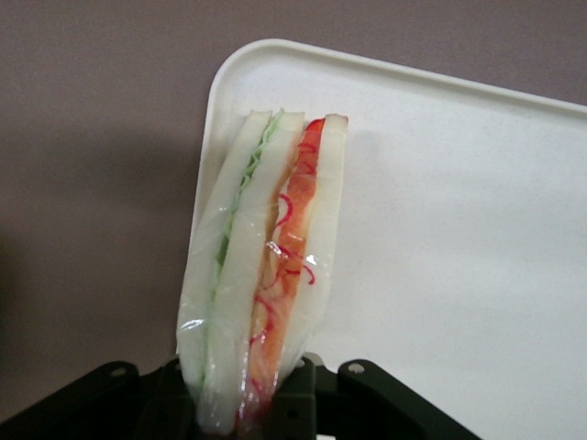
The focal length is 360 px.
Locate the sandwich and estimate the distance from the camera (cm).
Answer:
[261, 285], 10.7 cm

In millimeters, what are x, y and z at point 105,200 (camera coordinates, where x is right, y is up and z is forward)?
(-115, 15, 213)

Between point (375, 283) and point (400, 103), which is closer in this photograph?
point (400, 103)

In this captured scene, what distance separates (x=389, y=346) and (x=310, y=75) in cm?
17.4

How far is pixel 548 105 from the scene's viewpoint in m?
0.197

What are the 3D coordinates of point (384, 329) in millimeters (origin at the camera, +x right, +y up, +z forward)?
(57, -68, 229)

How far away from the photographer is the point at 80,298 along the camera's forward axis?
0.228m

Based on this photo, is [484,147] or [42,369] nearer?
[484,147]

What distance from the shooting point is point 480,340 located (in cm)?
23.0

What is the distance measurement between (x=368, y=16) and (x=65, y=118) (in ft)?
0.586

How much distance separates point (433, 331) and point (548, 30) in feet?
0.602

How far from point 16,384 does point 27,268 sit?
8.7cm

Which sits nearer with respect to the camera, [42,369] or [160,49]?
[160,49]

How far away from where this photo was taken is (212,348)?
9.7 centimetres

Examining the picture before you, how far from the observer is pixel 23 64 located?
196 mm

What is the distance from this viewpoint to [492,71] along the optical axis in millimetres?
195

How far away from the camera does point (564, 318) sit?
22.7cm

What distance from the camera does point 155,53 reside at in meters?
0.194
